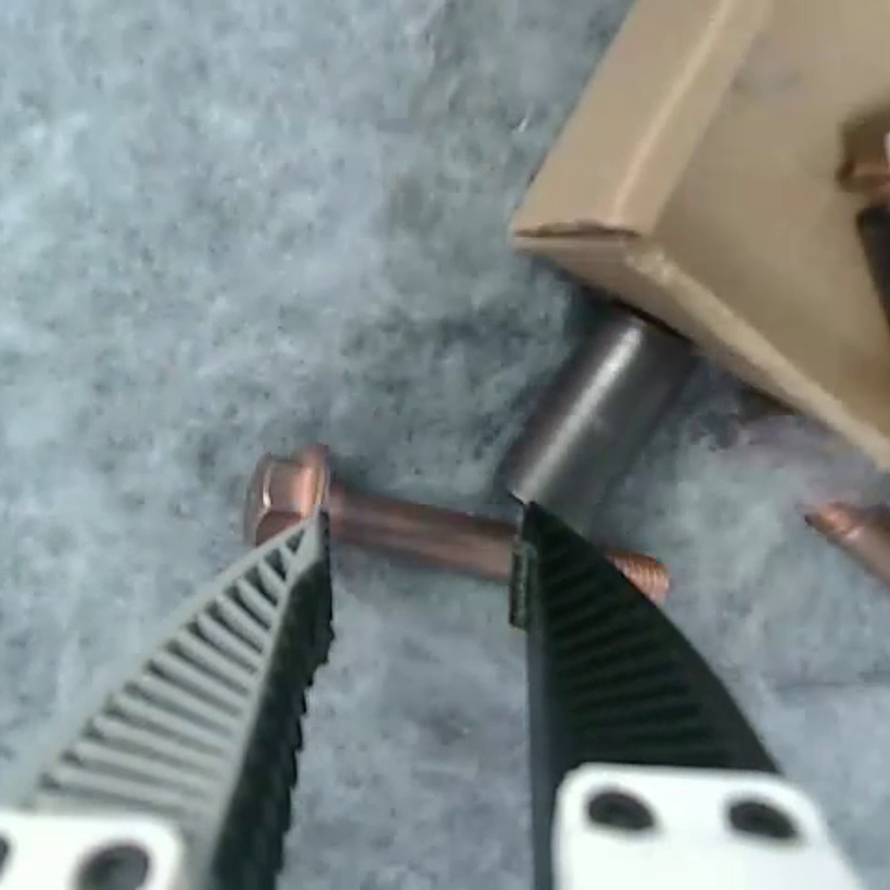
* **true width of the loose sleeve near [594, 418]:** 17mm
* **camera depth of the loose sleeve near [594, 418]:** 127mm
